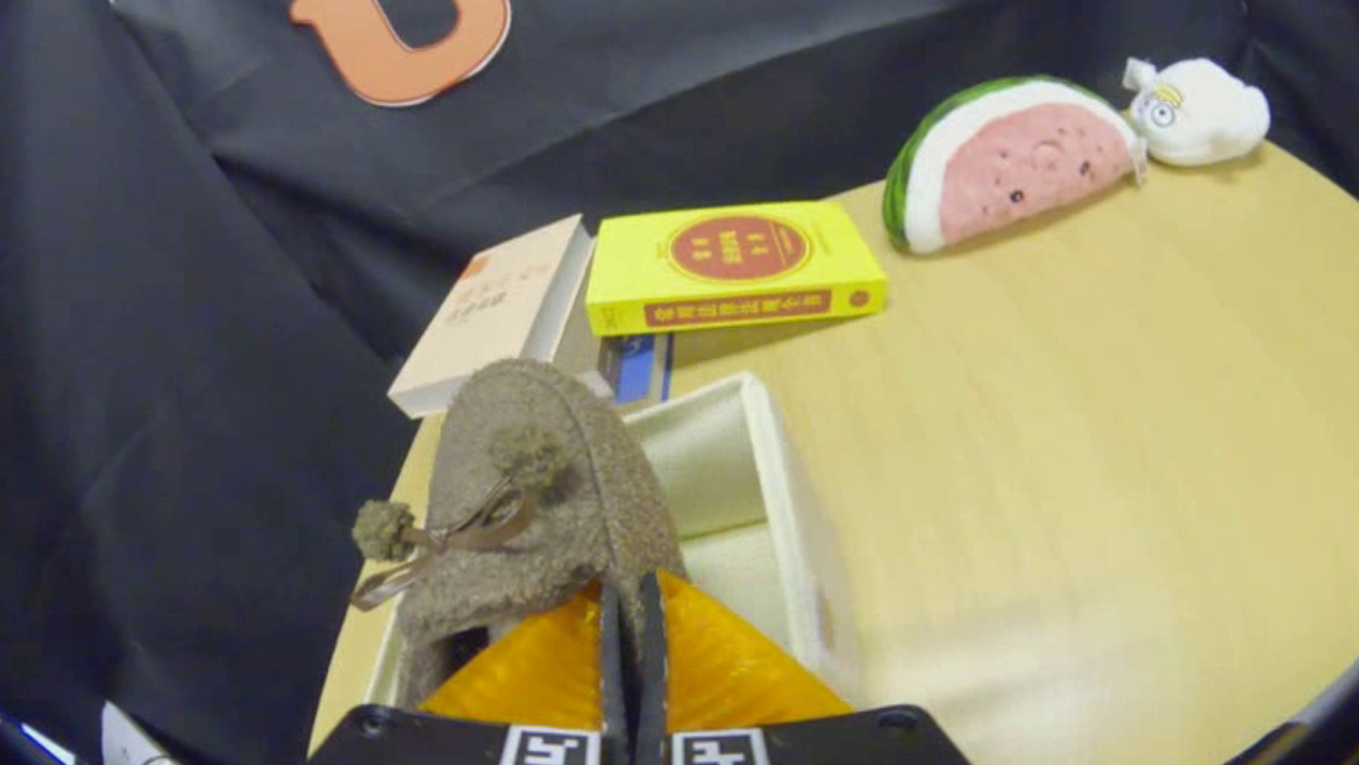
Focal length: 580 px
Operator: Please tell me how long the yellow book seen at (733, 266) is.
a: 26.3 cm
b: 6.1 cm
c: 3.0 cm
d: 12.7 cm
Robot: a: 26.3 cm
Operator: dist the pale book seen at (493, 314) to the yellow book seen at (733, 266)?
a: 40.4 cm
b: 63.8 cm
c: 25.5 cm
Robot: c: 25.5 cm
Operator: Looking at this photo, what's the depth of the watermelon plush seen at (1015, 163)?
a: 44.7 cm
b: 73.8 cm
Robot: a: 44.7 cm
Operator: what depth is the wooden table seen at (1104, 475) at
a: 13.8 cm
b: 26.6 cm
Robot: b: 26.6 cm
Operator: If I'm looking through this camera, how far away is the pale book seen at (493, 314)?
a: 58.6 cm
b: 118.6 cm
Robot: a: 58.6 cm
